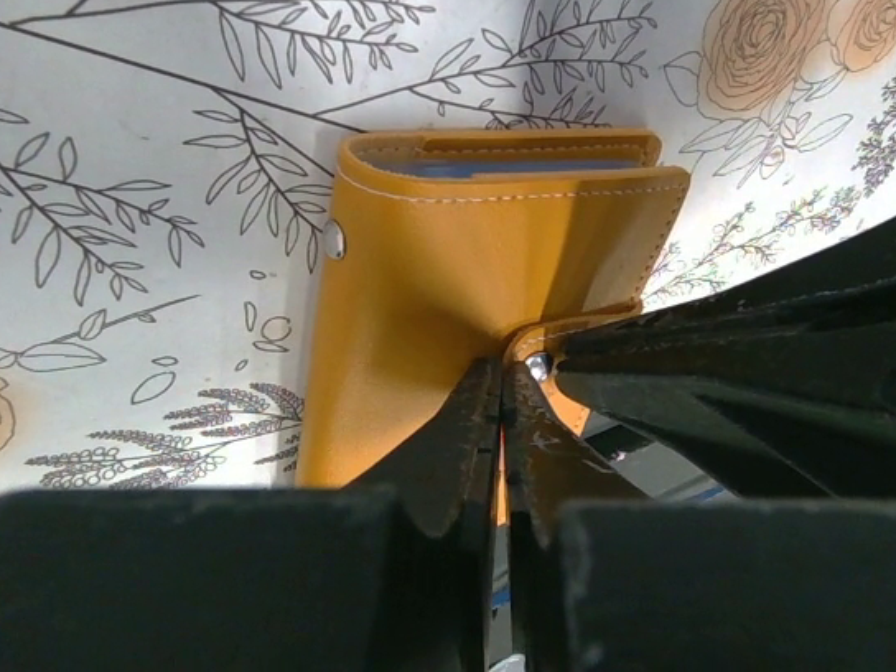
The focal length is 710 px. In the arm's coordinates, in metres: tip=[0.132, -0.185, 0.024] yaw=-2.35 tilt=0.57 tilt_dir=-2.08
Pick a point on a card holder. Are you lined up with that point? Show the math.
Card holder: pixel (498, 244)
Where the gripper would land: (458, 323)
Offset right in the picture: about 0.002 m
Offset up in the picture: about 0.034 m
Picture right, in the arm's axes = (cos(yaw), sin(yaw)) = (cos(-2.35), sin(-2.35)) = (-0.703, -0.711)
Picture up, in the arm's axes = (-sin(yaw), cos(yaw)) = (0.711, -0.703)
Move = offset right * picture right + offset up * picture up = 0.002 * (-0.703, -0.711) + 0.034 * (0.711, -0.703) = (0.023, -0.025) m
New position = tip + move = (0.132, -0.185) + (0.023, -0.025) = (0.155, -0.210) m
Distance to move = sqrt(0.023^2 + (-0.025)^2) = 0.034 m
Lined up (within 0.02 m)? 0.034 >= 0.02, so no
